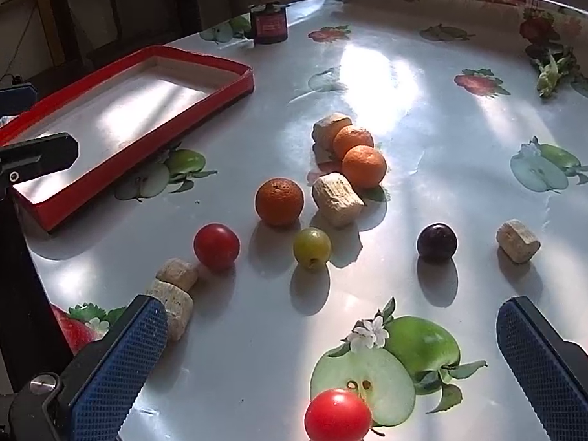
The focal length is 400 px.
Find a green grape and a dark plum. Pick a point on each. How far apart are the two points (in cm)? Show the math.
Green grape: at (312, 247), depth ≈ 25.6 cm
Dark plum: at (436, 242), depth ≈ 25.7 cm
Difference in the image plane ≈ 8.3 cm
Depth difference = 25.7 - 25.6 = 0.1 cm
Total distance = sqrt(difference in the image plane^2 + depth difference^2) = sqrt(8.3^2 + 0.1^2) = 8.3 cm
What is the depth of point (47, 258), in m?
0.265
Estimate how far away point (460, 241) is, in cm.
27.9
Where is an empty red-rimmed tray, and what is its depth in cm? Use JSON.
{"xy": [139, 153], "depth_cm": 33.8}
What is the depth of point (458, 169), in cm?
34.4
